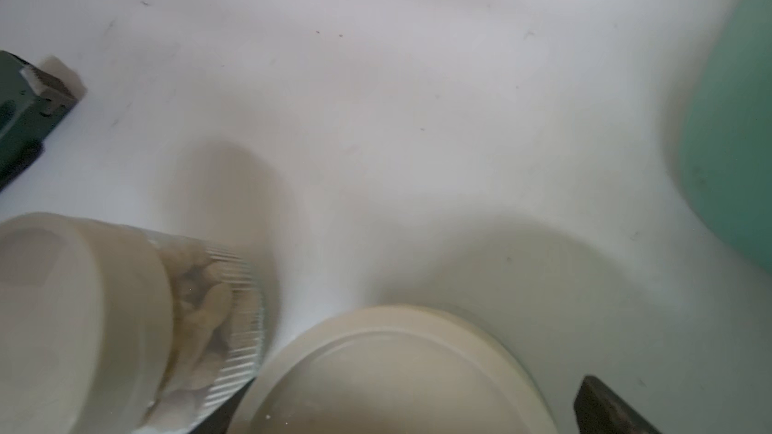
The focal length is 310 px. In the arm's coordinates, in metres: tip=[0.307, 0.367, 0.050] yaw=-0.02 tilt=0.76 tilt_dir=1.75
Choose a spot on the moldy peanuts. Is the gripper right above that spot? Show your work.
Moldy peanuts: pixel (201, 322)
Spot straight below the gripper: (438, 373)
Error right in the picture ≈ -0.081 m
Error up in the picture ≈ 0.019 m
Picture right, in the arm's axes = (cos(yaw), sin(yaw)) = (cos(-0.02), sin(-0.02)) = (1.000, -0.020)
Picture up, in the arm's axes = (-sin(yaw), cos(yaw)) = (0.020, 1.000)
Move = error right · picture right + error up · picture up = -0.081 · (1.000, -0.020) + 0.019 · (0.020, 1.000) = (-0.081, 0.021) m
Target = tip + move = (0.307, 0.367) + (-0.081, 0.021) = (0.226, 0.388) m
Distance to move = √((-0.081)² + 0.021²) = 0.084 m
Lined up (within 0.02 m)? 0.084 ≥ 0.02, so no
